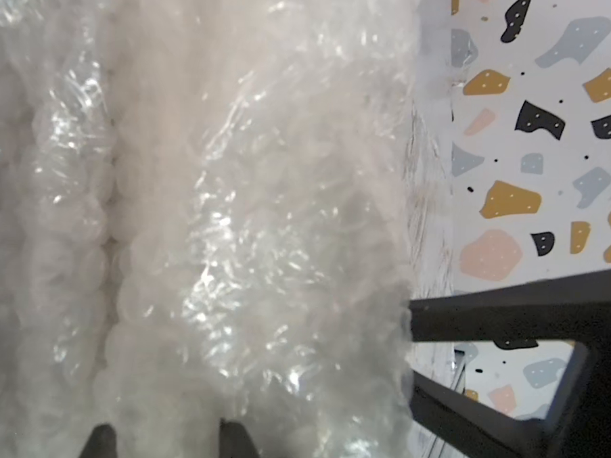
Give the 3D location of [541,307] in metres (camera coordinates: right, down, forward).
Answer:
(0.052, 0.016, 0.129)

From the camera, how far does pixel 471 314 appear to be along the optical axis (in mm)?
131

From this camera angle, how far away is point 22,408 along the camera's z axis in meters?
0.096

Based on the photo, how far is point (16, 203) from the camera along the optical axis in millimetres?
89

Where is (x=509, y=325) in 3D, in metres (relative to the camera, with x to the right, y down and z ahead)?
(0.046, 0.021, 0.131)

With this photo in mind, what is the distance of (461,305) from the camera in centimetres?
13.1

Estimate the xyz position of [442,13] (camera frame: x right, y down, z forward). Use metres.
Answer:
(0.121, -0.189, 0.456)

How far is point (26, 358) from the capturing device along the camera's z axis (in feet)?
0.313

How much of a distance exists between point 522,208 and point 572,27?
6.81 inches

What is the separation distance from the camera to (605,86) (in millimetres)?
518

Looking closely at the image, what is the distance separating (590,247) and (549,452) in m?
0.477

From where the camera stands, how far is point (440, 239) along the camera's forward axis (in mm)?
497

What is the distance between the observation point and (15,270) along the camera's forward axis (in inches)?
3.57

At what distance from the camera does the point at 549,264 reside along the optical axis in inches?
22.83
